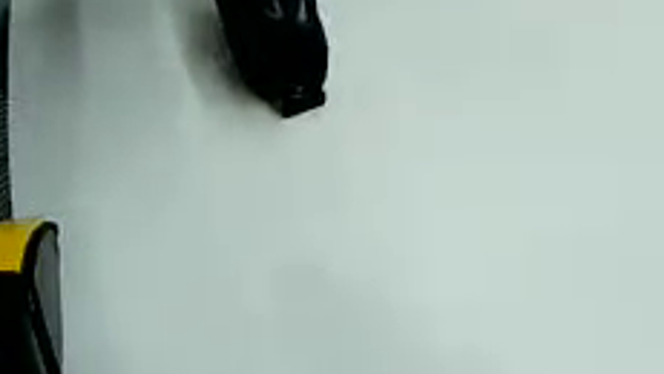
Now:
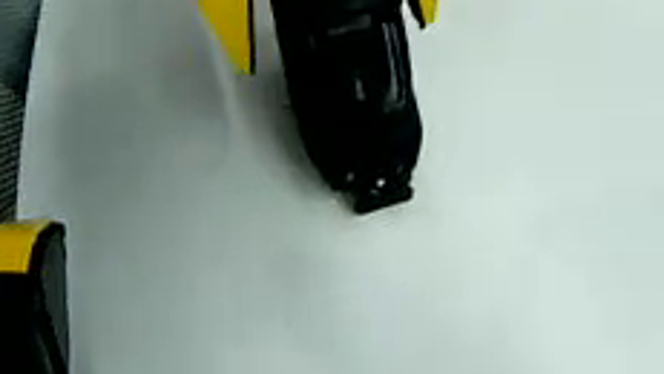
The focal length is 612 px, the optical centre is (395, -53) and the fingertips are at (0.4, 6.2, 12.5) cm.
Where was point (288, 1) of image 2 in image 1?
out of view
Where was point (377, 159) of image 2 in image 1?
[295, 70]
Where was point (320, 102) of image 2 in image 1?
[249, 30]
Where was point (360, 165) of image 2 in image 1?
[282, 76]
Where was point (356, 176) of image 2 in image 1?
[279, 85]
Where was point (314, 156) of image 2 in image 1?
[246, 78]
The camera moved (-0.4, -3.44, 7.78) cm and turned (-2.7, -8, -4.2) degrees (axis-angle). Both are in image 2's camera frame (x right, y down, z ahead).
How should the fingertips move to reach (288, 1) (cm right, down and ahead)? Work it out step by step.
Match in image 1: out of view, so can't triangulate
Estimated depth ≈ 20.3 cm
Right of the camera = (x − centre x) × depth ÷ focal length = (288 − 395) × 20.3 ÷ 612 = -3.5 cm
Down from the camera = (y − centre y) × depth ÷ focal length = (1 − (-53)) × 20.3 ÷ 612 = 1.8 cm
From the fingertips = (right, down, depth) − fingertips = (-3.5, 1.8, 20.3) − (0.4, 6.2, 12.5) = (-3.9, -4.4, 7.8) cm
Between the fingers? no
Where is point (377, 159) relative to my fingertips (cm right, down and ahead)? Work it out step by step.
Match in image 1: (295, 70)
Lens distortion: small
Corrected for the turn = (295, 70) rotated by (2.7, 8, 4.2) degrees = (374, 34)
Disparity in y = 34 − 159 = -125 px
Pixels from centre = 34 − (-53) = 87 px
Depth = (focal length × move down − pixels from centre × move ahead) ÷ disparity = (612 × (-3.44) − 87 × 7.78) ÷ (-125) = (-2105.28 − 676.86) ÷ (-125) = -2782.14 ÷ (-125) = 22.3 cm
Right of the camera ≈ -0.7 cm
Down from the camera ≈ 8.1 cm
From the fingertips = (right, down, depth) − fingertips = (-0.7, 8.1, 22.3) − (0.4, 6.2, 12.5) = (-1.1, 1.9, 9.8) cm
Between the fingers? no
